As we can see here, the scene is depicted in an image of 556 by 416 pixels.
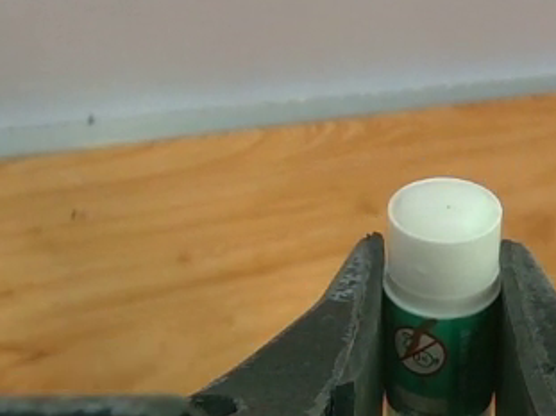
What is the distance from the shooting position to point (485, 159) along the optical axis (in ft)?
2.206

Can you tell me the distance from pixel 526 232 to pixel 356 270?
54.7 centimetres

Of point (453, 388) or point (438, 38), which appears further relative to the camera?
point (438, 38)

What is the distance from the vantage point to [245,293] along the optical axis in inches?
21.16

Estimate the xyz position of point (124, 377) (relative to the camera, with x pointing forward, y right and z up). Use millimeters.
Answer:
(488, -86, -99)

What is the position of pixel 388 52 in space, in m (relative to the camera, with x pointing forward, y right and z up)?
(0.642, 0.094, 0.131)

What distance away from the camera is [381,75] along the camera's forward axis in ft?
2.189

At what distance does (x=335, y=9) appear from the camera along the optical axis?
0.575 metres

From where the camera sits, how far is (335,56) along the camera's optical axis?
62.1cm

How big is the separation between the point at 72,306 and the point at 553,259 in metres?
0.372

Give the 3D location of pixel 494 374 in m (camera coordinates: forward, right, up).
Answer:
(0.125, 0.036, -0.028)

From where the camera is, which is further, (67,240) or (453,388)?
(67,240)

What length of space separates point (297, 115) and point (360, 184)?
0.259ft

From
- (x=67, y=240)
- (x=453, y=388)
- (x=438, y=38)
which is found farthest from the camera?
(x=438, y=38)

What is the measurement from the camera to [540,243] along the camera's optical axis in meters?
0.633

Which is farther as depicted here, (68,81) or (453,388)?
(68,81)

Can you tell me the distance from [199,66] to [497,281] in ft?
1.581

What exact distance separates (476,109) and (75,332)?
0.401 m

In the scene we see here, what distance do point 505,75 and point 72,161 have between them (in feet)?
1.348

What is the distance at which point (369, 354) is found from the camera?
9.7cm

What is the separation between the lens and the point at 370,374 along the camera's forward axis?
0.329 feet

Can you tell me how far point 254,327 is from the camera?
52.5cm

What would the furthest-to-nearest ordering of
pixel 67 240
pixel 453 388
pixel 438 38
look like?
1. pixel 438 38
2. pixel 67 240
3. pixel 453 388
